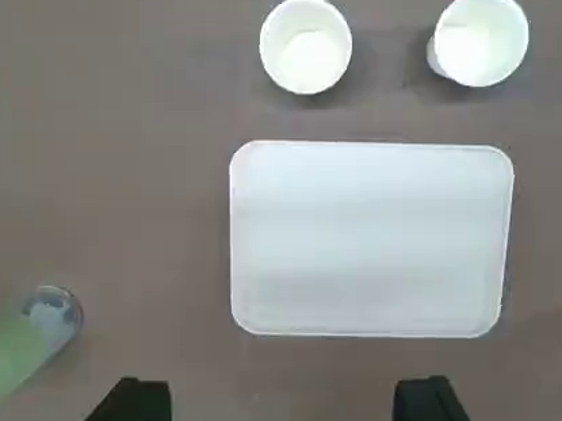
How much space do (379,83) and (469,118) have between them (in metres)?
0.10

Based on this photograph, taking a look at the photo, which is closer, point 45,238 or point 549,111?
point 549,111

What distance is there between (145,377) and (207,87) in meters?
0.34

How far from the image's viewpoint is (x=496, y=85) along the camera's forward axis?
53.8 cm

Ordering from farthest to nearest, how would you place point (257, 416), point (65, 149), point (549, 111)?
point (257, 416) → point (65, 149) → point (549, 111)

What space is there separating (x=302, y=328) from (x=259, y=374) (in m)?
0.08

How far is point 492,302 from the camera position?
57.7 centimetres

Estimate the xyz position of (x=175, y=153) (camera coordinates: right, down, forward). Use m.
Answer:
(-0.113, -0.061, 0.577)

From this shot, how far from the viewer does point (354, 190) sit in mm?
566

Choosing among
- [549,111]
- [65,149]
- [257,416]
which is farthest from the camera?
[257,416]

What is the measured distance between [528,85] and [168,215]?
0.41m

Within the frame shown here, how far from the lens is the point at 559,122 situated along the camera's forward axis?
53.9 centimetres

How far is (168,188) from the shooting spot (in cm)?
58.5

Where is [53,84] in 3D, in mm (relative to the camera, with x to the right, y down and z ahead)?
(-239, -133, 574)

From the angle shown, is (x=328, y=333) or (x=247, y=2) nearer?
(x=247, y=2)

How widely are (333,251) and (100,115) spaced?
0.952ft

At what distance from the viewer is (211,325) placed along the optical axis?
61.0 cm

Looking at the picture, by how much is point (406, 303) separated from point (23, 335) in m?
0.40

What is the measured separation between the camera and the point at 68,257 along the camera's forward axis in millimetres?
608

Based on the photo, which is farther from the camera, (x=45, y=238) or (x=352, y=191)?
(x=45, y=238)

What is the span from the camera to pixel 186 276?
1.973 ft

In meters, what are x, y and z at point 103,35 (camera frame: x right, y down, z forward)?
(-0.183, -0.181, 0.561)

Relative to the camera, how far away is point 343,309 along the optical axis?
592 mm
